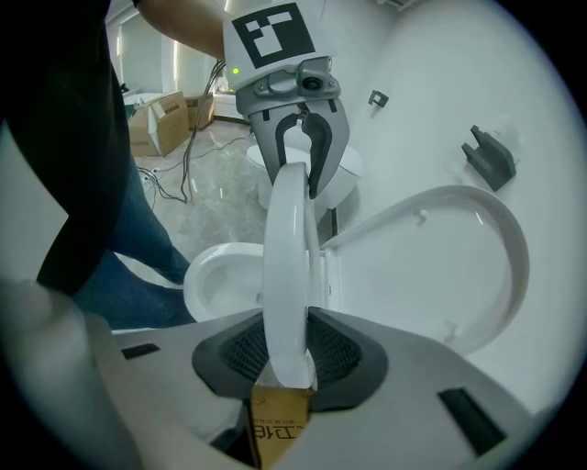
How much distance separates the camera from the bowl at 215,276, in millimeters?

500 millimeters

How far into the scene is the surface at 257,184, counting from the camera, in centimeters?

124.6 centimeters

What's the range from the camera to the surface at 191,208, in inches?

36.0 inches

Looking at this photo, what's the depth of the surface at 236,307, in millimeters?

525 millimeters

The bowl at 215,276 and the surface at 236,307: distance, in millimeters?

156 millimeters

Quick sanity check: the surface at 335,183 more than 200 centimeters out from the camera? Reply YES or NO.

NO

